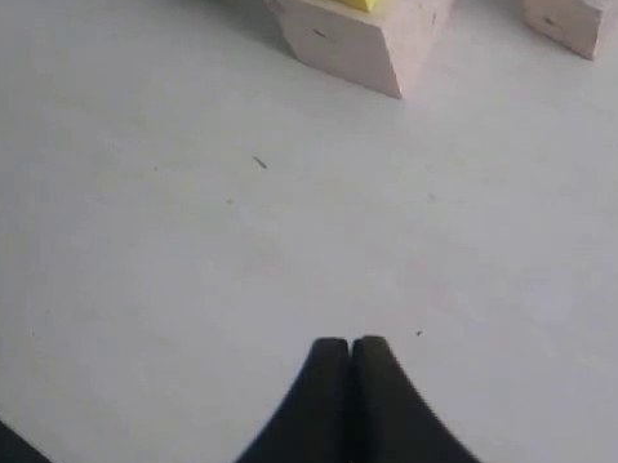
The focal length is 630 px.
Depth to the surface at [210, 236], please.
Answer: Its depth is about 0.411 m.
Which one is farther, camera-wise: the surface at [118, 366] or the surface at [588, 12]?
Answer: The farther one is the surface at [118, 366].
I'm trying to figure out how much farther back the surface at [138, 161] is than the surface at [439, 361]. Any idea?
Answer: 0.100 m.
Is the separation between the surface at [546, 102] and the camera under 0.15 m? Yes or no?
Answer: No
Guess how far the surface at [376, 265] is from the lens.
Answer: 0.372 m or so.
